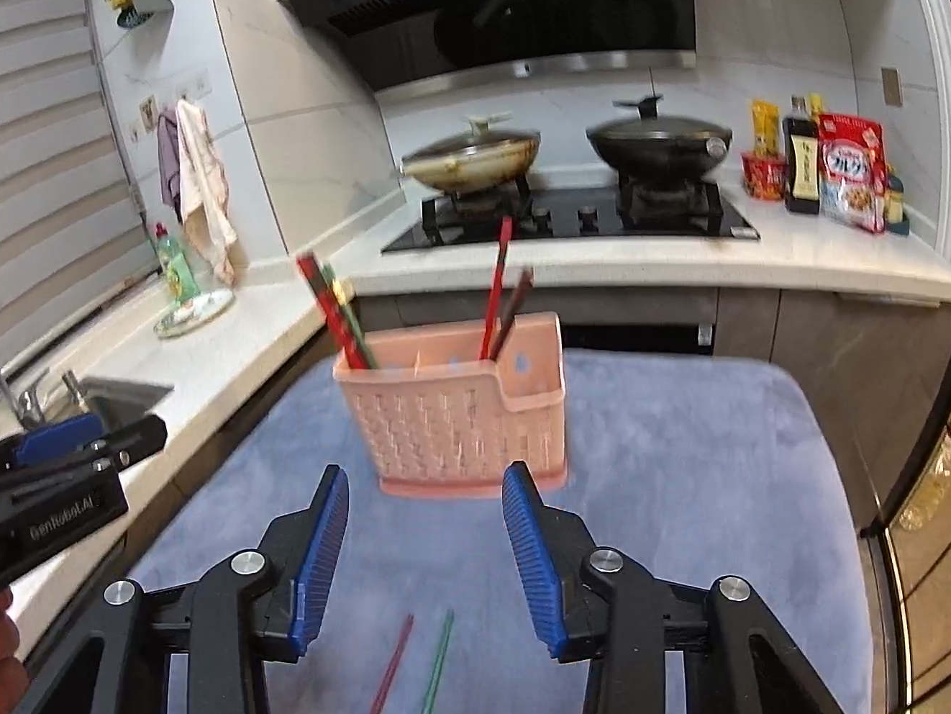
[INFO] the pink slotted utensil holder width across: 17.9 cm.
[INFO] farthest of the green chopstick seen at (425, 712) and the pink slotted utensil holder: The pink slotted utensil holder.
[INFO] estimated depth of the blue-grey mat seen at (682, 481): 35.8 cm.
